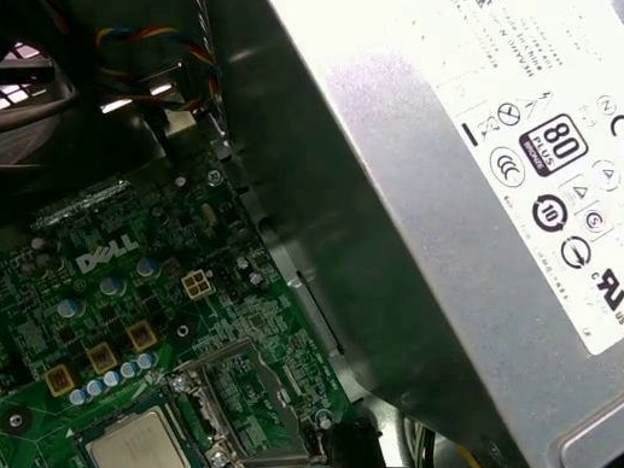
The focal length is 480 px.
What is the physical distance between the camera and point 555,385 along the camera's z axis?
0.078 m

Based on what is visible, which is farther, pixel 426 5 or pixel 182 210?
pixel 182 210

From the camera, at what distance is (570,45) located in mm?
91

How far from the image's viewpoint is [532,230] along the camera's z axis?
8.3 centimetres

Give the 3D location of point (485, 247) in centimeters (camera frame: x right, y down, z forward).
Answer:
(3.0, 0.2, 8.2)

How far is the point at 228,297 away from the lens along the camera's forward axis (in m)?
0.210

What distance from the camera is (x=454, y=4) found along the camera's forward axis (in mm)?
90

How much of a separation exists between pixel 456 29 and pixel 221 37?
0.072 metres

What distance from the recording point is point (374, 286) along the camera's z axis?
113 mm

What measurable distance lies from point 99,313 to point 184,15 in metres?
0.128

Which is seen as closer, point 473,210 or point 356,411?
point 473,210

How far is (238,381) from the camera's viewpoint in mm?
208

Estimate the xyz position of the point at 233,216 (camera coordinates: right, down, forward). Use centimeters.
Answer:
(-3.6, -0.8, 22.1)

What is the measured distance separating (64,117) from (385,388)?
0.138 m

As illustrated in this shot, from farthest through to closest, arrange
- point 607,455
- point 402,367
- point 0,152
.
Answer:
point 0,152 > point 402,367 > point 607,455

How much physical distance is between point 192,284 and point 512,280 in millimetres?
155

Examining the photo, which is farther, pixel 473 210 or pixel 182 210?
pixel 182 210

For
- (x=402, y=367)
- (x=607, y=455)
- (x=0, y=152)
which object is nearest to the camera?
(x=607, y=455)

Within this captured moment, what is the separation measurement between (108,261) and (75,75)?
10.9cm

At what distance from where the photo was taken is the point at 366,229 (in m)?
0.098

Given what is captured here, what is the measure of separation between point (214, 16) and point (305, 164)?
0.050m

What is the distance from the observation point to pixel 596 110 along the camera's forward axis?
89 millimetres

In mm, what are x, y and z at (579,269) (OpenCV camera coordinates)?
(48, 6, 83)
